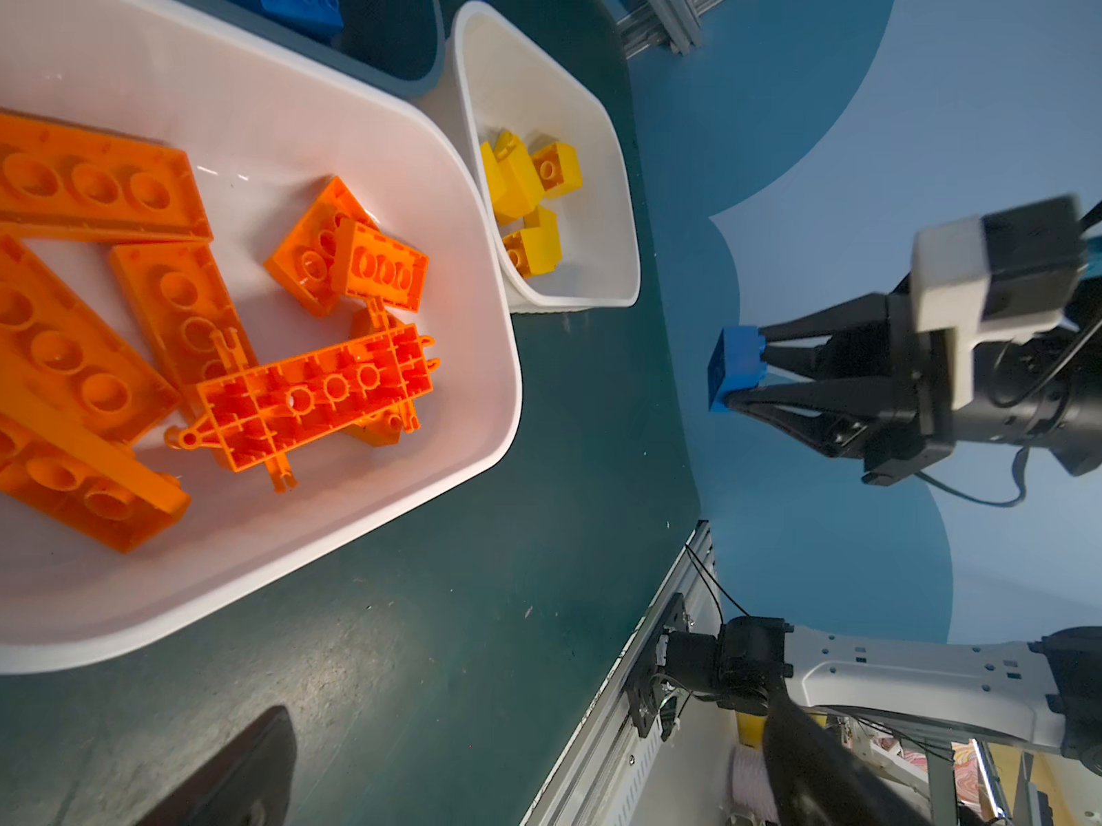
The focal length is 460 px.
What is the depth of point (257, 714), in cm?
20.1
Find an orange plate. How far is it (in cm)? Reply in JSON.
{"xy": [58, 182], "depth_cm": 15.2}
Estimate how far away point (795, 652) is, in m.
0.47
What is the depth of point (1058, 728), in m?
0.36
